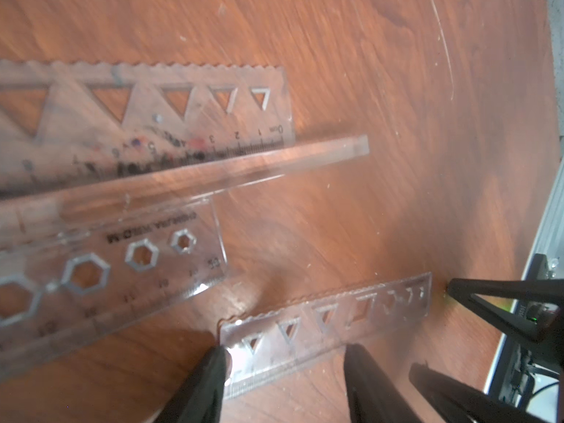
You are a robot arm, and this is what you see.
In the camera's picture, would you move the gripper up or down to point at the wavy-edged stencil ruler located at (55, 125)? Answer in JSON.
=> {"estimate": "up"}
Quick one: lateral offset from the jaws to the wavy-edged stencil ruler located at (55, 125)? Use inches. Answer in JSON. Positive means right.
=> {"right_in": -2.5}
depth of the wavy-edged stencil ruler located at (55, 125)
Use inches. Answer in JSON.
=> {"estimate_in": 2.6}
